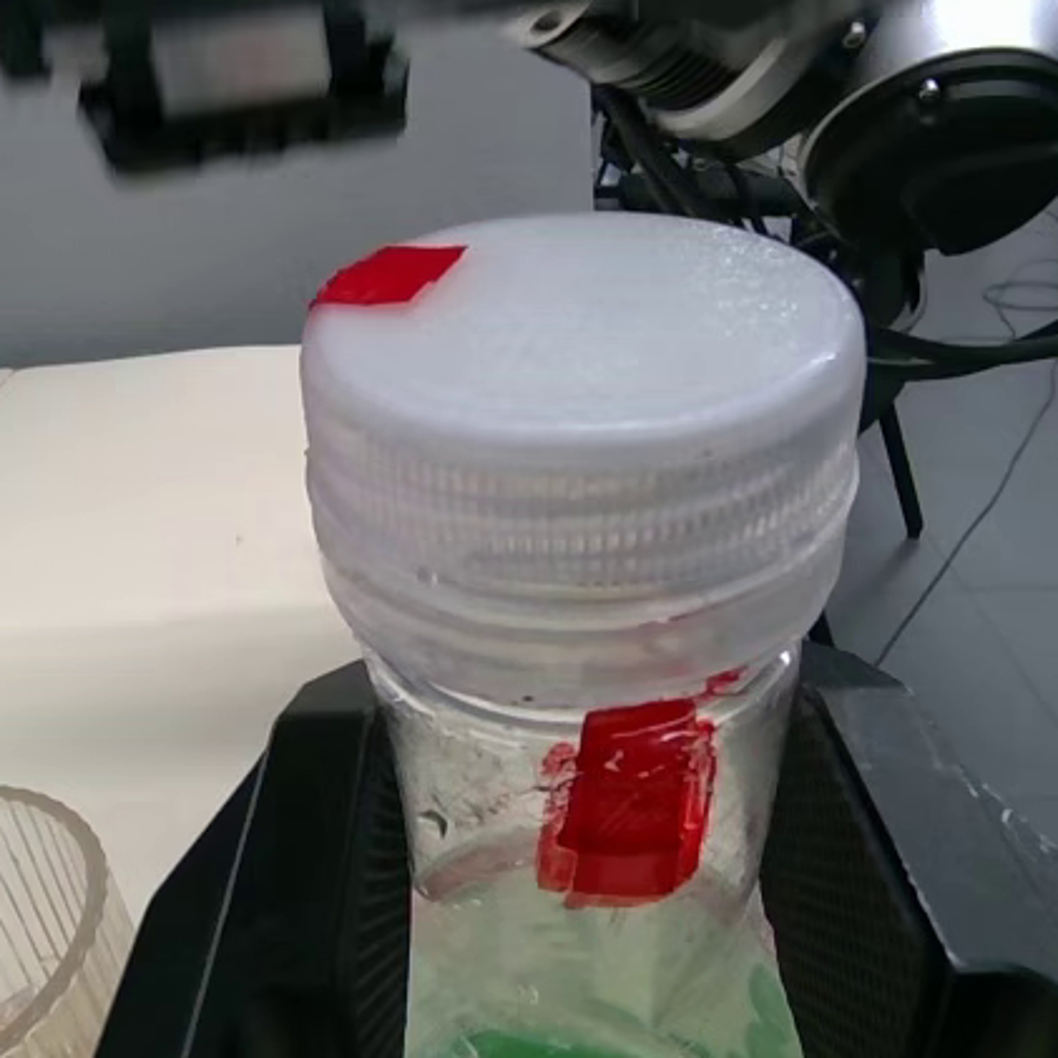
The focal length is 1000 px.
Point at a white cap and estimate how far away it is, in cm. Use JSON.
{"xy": [581, 423], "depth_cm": 5.5}
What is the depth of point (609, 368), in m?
0.060
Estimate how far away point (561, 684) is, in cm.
6.2
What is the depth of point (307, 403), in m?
0.065
